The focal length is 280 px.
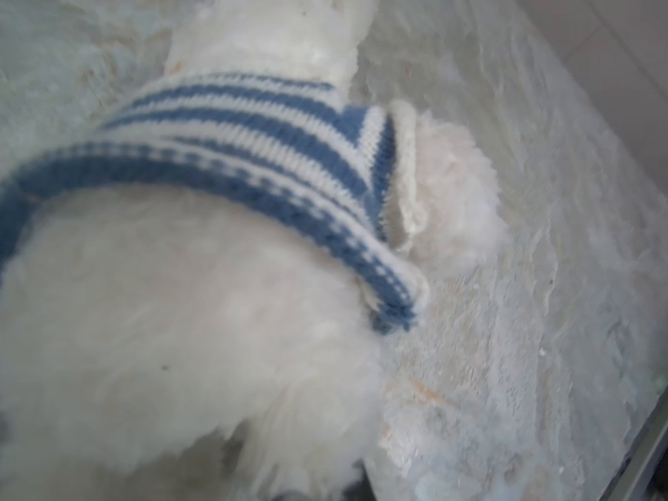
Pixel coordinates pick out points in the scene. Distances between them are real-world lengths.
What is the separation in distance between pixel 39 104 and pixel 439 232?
0.264 meters

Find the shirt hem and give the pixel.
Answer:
(195, 177)

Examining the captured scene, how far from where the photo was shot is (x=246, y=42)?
0.106 metres

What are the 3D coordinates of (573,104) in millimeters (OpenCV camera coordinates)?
(362, -206, 454)

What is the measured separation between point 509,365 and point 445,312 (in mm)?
71

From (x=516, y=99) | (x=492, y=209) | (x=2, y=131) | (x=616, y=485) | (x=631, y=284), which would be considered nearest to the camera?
(x=492, y=209)

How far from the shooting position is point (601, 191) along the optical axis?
0.392 meters

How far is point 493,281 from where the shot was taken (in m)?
0.266

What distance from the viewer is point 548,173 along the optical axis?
0.363m

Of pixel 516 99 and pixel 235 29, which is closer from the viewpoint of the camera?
pixel 235 29

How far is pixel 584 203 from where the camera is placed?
367mm

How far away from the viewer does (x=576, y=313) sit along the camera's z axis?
290 mm

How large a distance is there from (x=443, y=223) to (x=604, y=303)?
349 mm

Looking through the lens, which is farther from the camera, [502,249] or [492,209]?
[502,249]

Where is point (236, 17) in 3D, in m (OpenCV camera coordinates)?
(-0.037, -0.082, 0.109)

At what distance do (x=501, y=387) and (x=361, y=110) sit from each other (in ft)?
0.777

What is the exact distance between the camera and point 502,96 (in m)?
0.391

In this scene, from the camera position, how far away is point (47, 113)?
184mm
